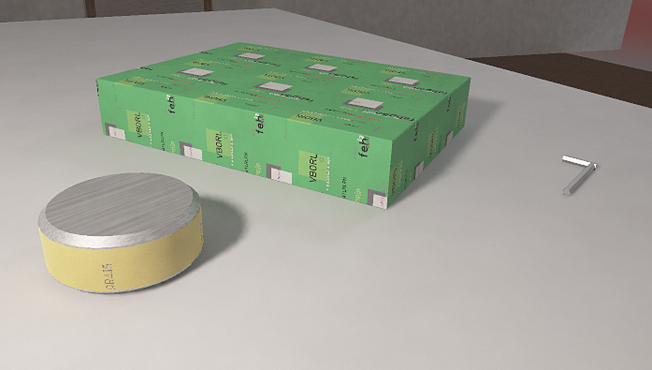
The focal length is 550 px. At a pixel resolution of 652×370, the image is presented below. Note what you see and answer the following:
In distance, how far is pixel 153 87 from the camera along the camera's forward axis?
1.495 ft

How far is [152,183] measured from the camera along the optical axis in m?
0.332

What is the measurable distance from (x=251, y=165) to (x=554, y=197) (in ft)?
0.765

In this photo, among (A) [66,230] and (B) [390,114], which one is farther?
(B) [390,114]

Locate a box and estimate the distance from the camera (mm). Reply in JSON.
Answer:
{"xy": [291, 116], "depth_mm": 400}

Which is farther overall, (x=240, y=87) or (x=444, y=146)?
(x=444, y=146)

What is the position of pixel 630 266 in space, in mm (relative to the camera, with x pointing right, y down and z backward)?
(185, 49, -328)

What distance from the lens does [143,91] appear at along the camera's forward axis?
453 mm

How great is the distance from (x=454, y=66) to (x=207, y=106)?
47.8 centimetres

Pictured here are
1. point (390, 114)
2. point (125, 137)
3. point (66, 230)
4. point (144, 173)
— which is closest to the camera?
point (66, 230)

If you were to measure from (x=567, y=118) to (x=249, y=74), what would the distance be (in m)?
0.345

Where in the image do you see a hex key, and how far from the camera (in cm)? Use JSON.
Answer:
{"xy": [581, 175], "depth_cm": 43.6}

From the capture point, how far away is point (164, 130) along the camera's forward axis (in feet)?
1.505

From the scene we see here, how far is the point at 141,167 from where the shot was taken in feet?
1.434

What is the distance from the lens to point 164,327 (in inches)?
10.58

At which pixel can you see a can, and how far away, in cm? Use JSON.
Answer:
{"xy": [122, 232], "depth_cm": 27.9}

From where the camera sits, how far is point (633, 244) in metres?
0.351

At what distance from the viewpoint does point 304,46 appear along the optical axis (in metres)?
0.886

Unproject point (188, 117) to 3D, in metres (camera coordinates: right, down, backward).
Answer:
(-0.110, -0.054, -0.440)

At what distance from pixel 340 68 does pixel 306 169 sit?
6.77 inches
